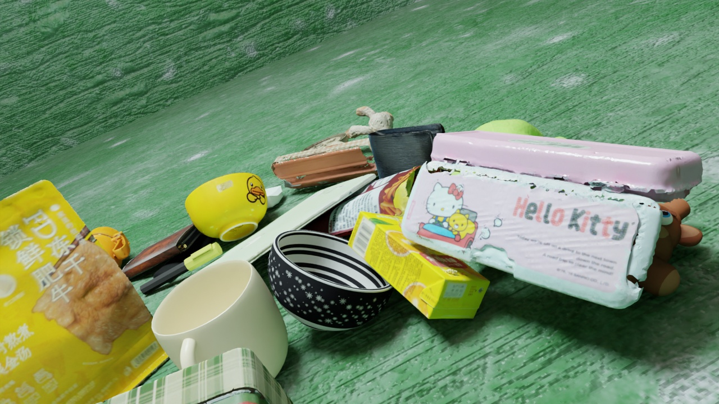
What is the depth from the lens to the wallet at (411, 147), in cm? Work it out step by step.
Edge pixels: (371, 150), (445, 131)
Real size parallel to the image plane ≈ 10.1 cm
Size in pixels = √((445 − 371)² + (150 − 131)²) = 76 px
Focal length ≈ 520 px
Depth = focal length × real size ÷ size in pixels = 520 × 10.1 ÷ 76 = 69.1 cm
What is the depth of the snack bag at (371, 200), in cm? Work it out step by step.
Edge pixels: (303, 227), (414, 183)
Real size parallel to the image plane ≈ 15.1 cm
Size in pixels = √((414 − 303)² + (227 − 183)²) = 119 px
Depth = focal length × real size ÷ size in pixels = 520 × 15.1 ÷ 119 = 66.0 cm
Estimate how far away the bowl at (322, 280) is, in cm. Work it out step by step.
Edge pixels: (270, 286), (392, 286)
Real size parallel to the image plane ≈ 11.5 cm
Size in pixels = 392 − 270 = 122 px
Depth = focal length × real size ÷ size in pixels = 520 × 11.5 ÷ 122 = 49.0 cm
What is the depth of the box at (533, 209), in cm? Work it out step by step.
Edge pixels: (406, 207), (702, 236)
Real size parallel to the image plane ≈ 22.9 cm
Size in pixels = √((702 − 406)² + (236 − 207)²) = 297 px
Depth = focal length × real size ÷ size in pixels = 520 × 22.9 ÷ 297 = 40.1 cm
